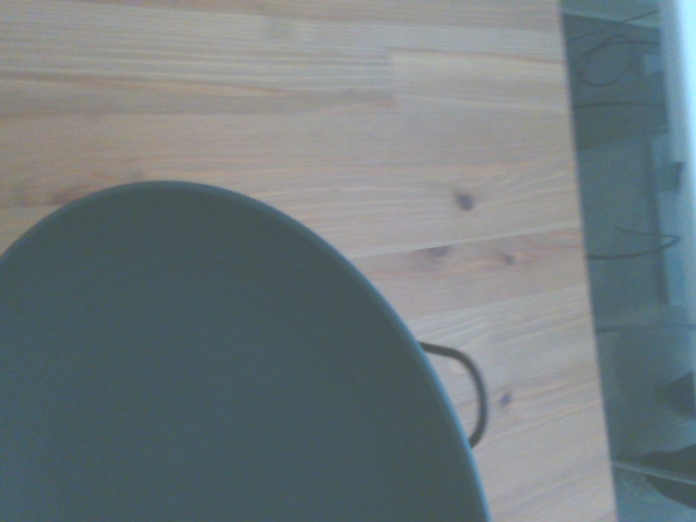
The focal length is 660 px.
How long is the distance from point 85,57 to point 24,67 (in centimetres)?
3.1

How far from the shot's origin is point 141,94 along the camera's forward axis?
0.359m

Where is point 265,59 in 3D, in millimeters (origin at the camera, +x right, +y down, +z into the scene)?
(-48, -128, 403)

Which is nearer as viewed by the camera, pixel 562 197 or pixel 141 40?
pixel 141 40

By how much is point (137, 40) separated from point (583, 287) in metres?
0.388

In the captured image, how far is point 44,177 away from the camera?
329 mm

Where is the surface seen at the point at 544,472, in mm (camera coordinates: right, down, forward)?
(151, 154, 502)

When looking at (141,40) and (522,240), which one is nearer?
(141,40)

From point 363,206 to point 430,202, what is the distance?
0.057m

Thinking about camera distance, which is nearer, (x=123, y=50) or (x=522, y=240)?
(x=123, y=50)

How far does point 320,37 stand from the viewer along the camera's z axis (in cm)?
42.7

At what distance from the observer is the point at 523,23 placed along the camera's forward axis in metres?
0.535

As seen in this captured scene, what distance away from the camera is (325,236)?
415 mm

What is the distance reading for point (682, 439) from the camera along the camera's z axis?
6.001 ft

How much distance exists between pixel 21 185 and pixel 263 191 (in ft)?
0.426

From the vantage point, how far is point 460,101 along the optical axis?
0.488m

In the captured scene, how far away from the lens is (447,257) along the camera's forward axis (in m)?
0.469
